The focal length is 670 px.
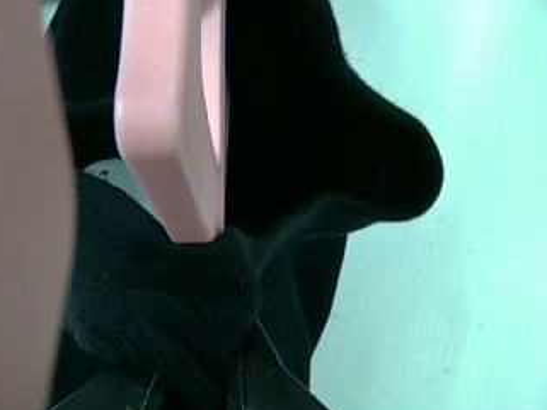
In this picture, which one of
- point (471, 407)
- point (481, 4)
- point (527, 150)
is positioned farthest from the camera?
point (481, 4)

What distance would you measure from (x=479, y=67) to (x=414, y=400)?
0.767ft

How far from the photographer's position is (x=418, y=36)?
1.590ft

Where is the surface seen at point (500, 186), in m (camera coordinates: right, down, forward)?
(0.147, -0.011, 0.444)

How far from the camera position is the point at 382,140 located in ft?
0.628

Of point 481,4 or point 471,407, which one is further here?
point 481,4

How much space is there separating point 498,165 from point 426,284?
3.80 inches

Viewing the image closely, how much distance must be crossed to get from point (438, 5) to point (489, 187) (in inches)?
5.60

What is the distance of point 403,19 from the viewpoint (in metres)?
0.489

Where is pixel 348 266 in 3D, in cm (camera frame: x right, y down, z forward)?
(4.7, 3.9, 42.2)

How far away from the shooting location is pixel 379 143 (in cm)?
19.1

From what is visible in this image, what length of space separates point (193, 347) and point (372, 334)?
12.39 inches

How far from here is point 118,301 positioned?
0.352 ft

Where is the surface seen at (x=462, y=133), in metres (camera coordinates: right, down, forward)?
(0.126, -0.047, 0.458)

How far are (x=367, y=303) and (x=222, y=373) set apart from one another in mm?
317

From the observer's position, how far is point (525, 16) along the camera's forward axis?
493 mm

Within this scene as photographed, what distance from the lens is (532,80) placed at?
474mm

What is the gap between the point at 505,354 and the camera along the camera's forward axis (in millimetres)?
405

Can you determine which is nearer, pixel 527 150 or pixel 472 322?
pixel 472 322

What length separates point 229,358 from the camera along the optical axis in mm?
110

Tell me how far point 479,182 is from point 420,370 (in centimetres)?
13.0

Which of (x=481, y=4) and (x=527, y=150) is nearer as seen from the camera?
(x=527, y=150)

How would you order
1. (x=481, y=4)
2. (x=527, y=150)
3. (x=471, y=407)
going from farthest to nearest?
(x=481, y=4)
(x=527, y=150)
(x=471, y=407)
